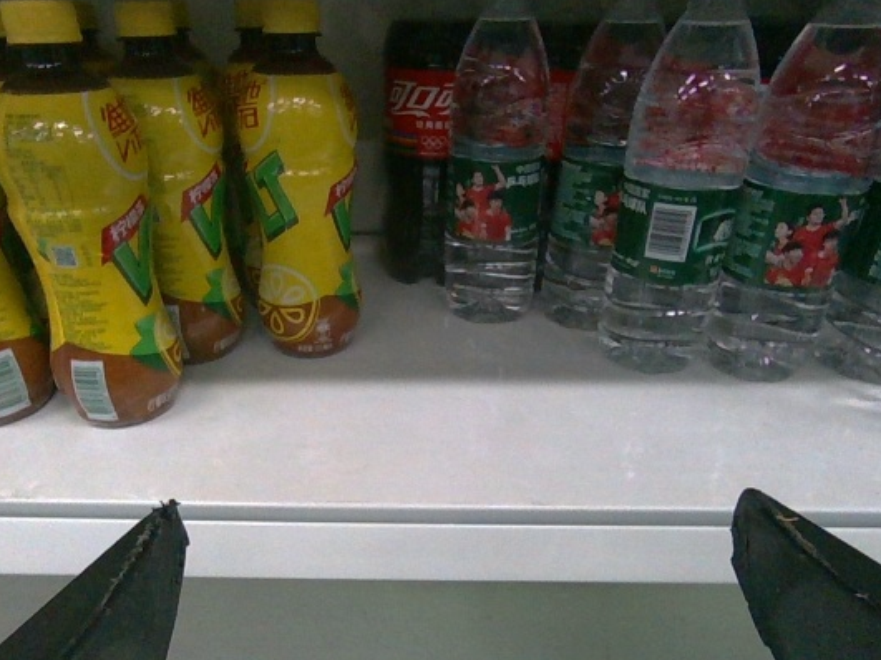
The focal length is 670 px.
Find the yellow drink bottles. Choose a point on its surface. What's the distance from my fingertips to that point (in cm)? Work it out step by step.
Where the fingertips would meet: at (450, 532), depth ≈ 10.0 cm
Yellow drink bottles: at (100, 219), depth ≈ 30.4 cm
Forward = object depth - fingertip depth = 30.4 - 10.0 = 20.4 cm
Right of the fingertips ≈ -14.3 cm
Down from the fingertips ≈ -9.8 cm
Total distance = √(forward² + right² + down²) = √(20.4² + (-14.3)² + (-9.8)²) = 26.8 cm
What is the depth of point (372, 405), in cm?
38.7
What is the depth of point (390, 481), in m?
0.327
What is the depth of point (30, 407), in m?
0.368
